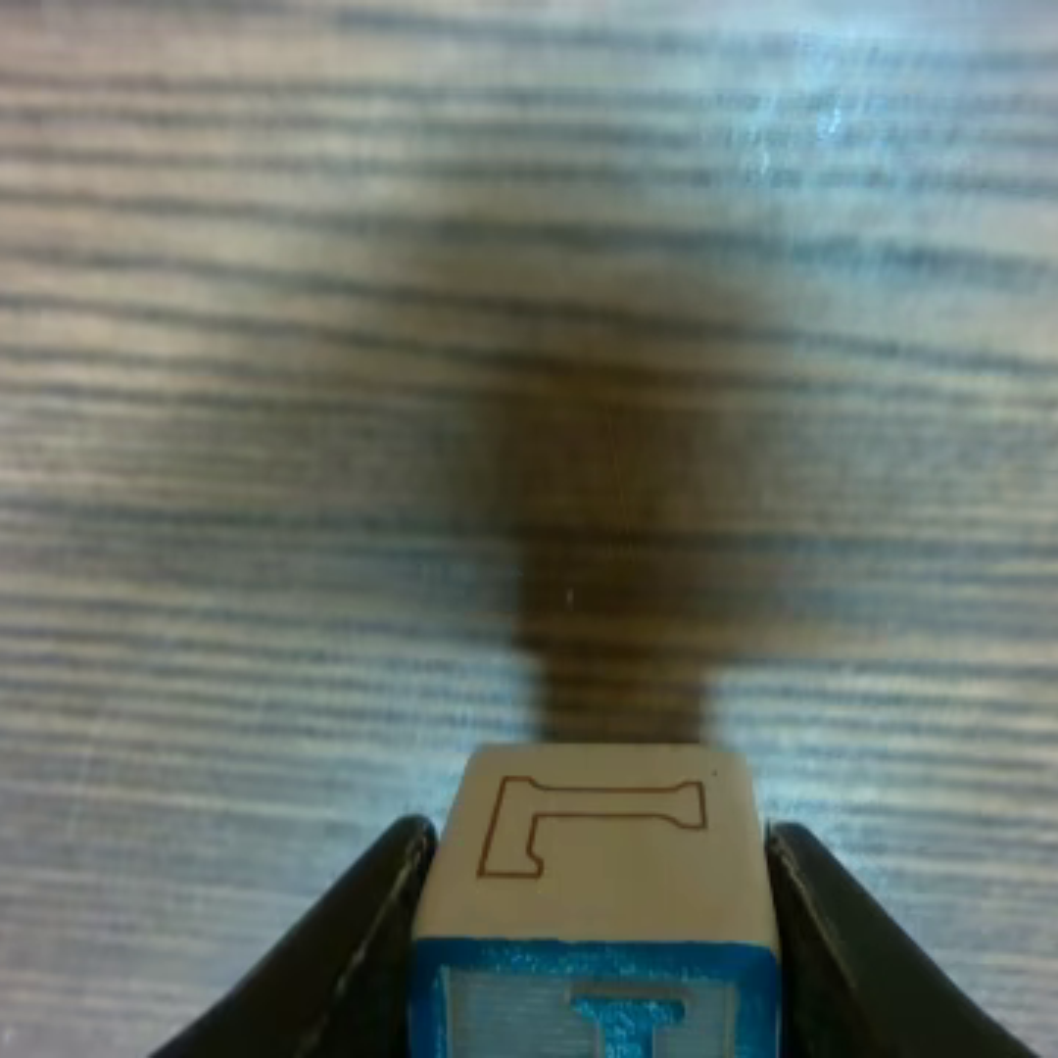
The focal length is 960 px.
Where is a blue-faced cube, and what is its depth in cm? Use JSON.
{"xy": [595, 915], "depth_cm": 7.5}
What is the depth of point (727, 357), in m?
0.112
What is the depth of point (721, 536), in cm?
11.7
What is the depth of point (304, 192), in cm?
11.0
